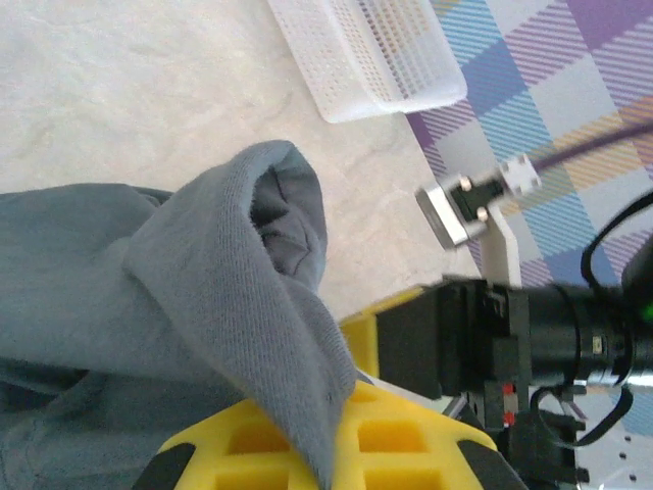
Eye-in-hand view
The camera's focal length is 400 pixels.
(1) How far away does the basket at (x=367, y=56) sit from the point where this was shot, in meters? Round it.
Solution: 0.64 m
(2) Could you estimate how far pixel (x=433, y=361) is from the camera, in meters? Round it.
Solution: 0.21 m
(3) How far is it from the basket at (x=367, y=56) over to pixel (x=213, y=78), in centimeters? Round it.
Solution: 30 cm
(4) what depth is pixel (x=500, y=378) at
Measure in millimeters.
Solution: 182 mm
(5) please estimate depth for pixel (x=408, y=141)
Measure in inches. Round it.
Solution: 26 in
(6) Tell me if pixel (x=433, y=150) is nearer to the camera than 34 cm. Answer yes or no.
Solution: no
